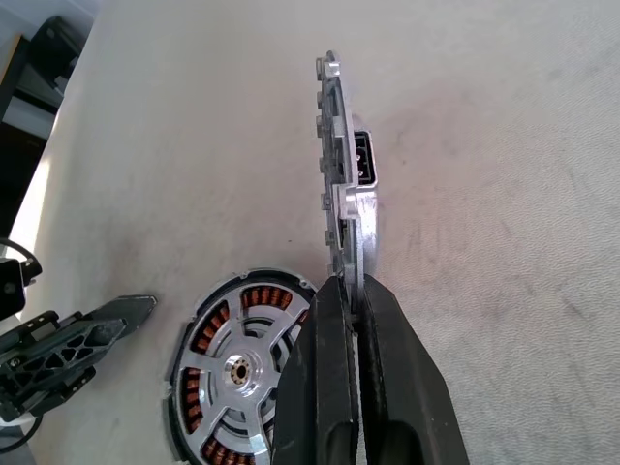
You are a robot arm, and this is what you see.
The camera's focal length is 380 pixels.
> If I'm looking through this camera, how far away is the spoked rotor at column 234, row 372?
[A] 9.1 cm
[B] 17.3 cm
B
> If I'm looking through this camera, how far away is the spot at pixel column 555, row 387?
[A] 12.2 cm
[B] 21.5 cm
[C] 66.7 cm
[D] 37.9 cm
A
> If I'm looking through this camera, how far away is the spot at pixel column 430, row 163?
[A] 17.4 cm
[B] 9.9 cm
A
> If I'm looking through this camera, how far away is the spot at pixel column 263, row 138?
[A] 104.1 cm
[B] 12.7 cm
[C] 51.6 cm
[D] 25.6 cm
D
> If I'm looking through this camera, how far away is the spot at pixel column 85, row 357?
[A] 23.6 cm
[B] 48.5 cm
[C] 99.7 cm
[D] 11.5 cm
A
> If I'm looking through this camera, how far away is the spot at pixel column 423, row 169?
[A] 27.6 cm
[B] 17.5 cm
B
